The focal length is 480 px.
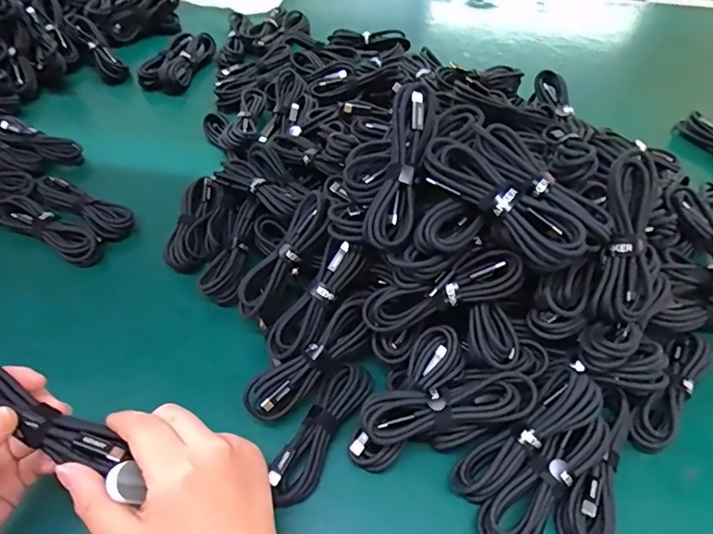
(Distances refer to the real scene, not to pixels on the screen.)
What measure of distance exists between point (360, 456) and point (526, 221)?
0.193m

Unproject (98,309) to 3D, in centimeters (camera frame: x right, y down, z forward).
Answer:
(-24.0, 3.9, 44.1)

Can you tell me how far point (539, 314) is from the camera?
13.66 inches

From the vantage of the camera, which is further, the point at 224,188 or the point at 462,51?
the point at 462,51

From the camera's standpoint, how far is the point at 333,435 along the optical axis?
0.346 meters

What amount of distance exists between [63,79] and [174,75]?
5.23 inches

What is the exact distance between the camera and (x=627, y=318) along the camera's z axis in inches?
13.18

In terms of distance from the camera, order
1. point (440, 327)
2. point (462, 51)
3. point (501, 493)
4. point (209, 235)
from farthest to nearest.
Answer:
point (462, 51)
point (209, 235)
point (440, 327)
point (501, 493)

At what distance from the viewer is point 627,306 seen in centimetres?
33.5

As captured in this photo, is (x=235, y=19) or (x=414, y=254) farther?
(x=235, y=19)

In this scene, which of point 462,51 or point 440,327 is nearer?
point 440,327

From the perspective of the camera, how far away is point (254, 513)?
252 mm

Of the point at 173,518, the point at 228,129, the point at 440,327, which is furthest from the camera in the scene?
the point at 228,129

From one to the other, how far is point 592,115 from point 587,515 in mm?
618

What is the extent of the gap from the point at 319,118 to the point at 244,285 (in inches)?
8.65

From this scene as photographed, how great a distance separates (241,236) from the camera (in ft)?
1.424

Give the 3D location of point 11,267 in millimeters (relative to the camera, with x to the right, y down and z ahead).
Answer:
(-329, 1, 452)

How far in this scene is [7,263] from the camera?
0.452m

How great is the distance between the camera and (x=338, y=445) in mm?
345

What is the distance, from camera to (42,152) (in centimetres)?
50.4

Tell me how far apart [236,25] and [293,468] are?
0.616m

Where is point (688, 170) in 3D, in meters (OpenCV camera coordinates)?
(0.405, -0.118, 0.589)

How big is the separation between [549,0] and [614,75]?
0.195m
